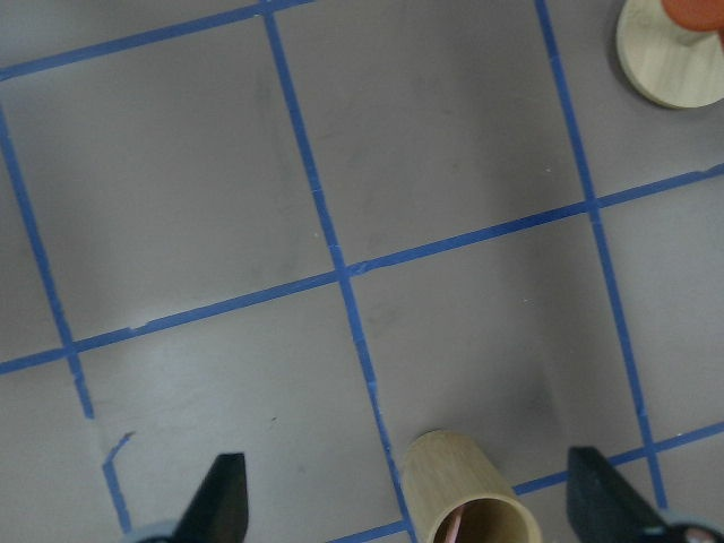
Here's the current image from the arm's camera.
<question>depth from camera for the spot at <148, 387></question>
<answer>It's roughly 46.4 centimeters from the lens.</answer>
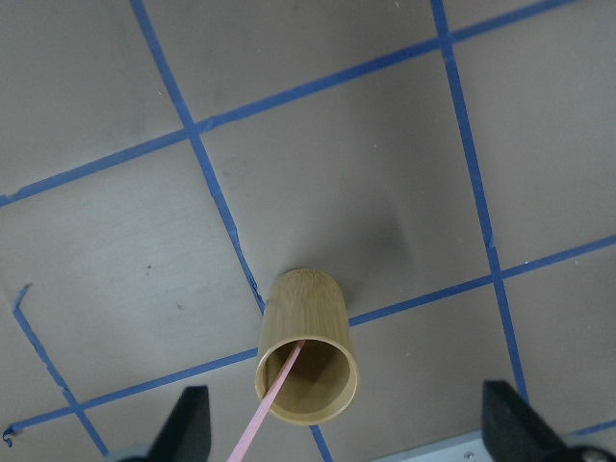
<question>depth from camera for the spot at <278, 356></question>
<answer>It's roughly 39.0 centimeters from the lens.</answer>
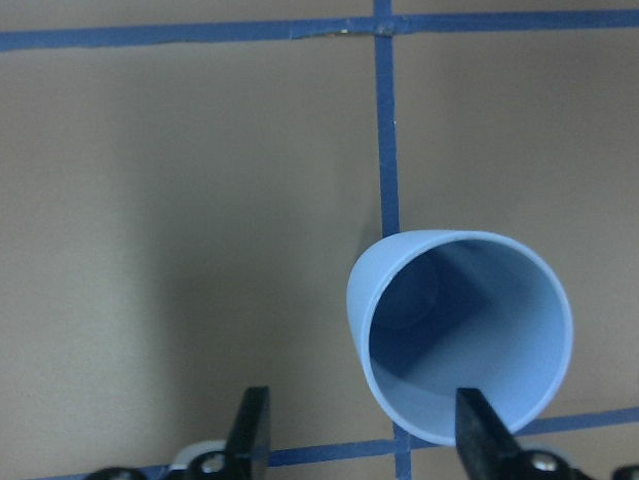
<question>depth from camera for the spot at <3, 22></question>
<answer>It's roughly 24.1 centimeters from the lens.</answer>
